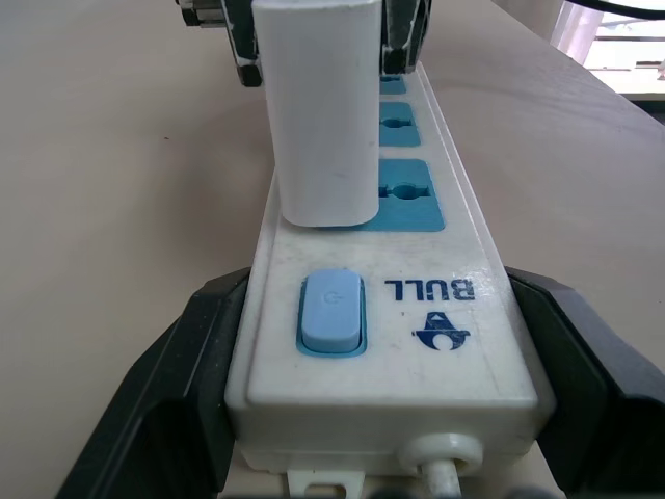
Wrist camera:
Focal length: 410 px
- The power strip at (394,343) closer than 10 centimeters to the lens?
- yes
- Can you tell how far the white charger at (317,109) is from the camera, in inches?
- 3.0 inches
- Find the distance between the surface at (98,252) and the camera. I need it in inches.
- 5.4 inches
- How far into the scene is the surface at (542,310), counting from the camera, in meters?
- 0.077 meters
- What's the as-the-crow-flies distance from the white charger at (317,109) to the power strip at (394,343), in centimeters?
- 4.6 centimeters
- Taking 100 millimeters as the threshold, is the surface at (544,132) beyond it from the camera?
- yes
